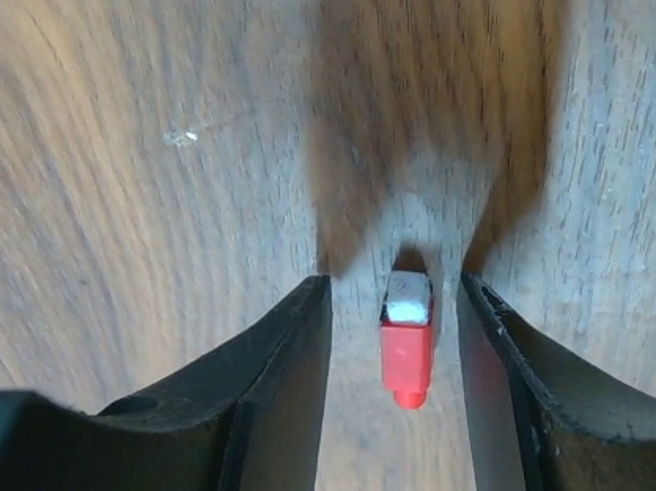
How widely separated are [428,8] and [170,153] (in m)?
0.066

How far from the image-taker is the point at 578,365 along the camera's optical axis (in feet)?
0.301

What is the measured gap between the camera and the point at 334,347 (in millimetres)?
171

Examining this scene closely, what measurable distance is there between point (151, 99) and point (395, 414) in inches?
4.38

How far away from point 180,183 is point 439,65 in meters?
0.067

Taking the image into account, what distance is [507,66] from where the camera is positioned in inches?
4.35

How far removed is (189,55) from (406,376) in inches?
3.51

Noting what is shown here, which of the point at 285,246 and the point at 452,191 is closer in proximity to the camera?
the point at 452,191

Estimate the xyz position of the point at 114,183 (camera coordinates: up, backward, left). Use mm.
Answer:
(15, -151, 50)

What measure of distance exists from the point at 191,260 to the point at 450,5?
9.2 cm

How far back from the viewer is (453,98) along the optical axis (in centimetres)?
11.7

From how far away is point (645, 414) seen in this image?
0.071 meters

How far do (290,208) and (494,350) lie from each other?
63 mm

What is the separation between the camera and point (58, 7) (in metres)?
0.125

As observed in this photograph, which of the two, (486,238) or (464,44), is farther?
(486,238)

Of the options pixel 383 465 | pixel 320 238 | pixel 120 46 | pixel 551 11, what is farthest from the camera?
pixel 383 465

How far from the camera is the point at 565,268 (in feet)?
0.448

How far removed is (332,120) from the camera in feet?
0.416

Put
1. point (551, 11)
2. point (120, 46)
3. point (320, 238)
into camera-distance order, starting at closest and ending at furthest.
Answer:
point (551, 11) < point (120, 46) < point (320, 238)

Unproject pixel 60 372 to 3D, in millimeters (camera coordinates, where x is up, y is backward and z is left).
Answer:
(-40, -208, 84)

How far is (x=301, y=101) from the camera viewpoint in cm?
12.5

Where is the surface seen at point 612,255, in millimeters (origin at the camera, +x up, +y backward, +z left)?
(-2, -131, -63)

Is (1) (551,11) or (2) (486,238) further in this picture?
(2) (486,238)
